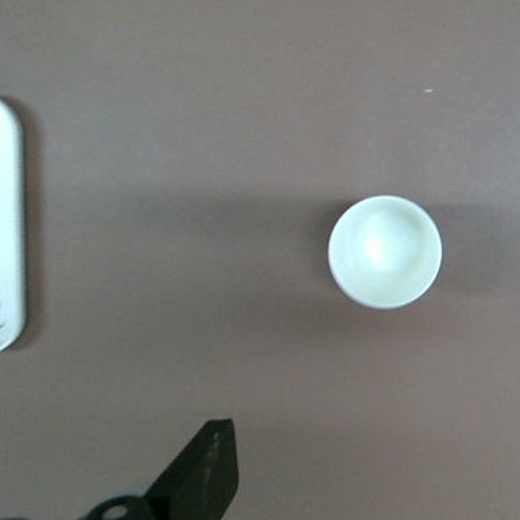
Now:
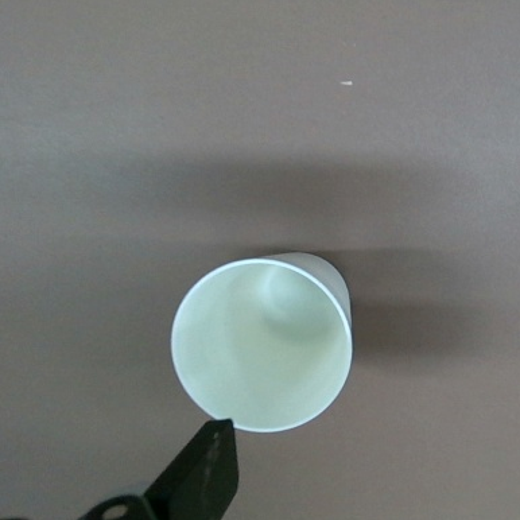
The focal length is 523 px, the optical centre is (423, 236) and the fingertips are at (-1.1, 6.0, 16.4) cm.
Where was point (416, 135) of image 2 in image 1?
[475, 126]
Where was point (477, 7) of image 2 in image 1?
[517, 39]
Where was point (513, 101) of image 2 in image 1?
out of view
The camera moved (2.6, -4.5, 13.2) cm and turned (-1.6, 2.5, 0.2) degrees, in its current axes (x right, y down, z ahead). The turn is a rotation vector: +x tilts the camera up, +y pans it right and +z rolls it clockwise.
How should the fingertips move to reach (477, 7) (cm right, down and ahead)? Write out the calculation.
In image 1: (517, 39)
Lens distortion: small, but the parallax is too slight for a reliable depth
Estimated depth ~ 27.9 cm
Right of the camera = (x - centre x) * depth / focal length = (477 - 423) * 27.9 / 523 = 2.9 cm
Down from the camera = (y - centre y) * depth / focal length = (7 - 236) * 27.9 / 523 = -12.2 cm
From the fingertips = (right, down, depth) - fingertips = (2.9, -12.2, 27.9) - (-1.1, 6.0, 16.4) = (4.0, -18.2, 11.5) cm
Between the fingers? no
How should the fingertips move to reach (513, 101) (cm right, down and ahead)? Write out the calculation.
In image 1: out of view, so can't triangulate
Estimated depth ~ 28.5 cm
Right of the camera = (x - centre x) * depth / focal length = (513 - 423) * 28.5 / 523 = 4.9 cm
Down from the camera = (y - centre y) * depth / focal length = (101 - 236) * 28.5 / 523 = -7.4 cm
From the fingertips = (right, down, depth) - fingertips = (4.9, -7.4, 28.5) - (-1.1, 6.0, 16.4) = (6.0, -13.4, 12.1) cm
Between the fingers? no
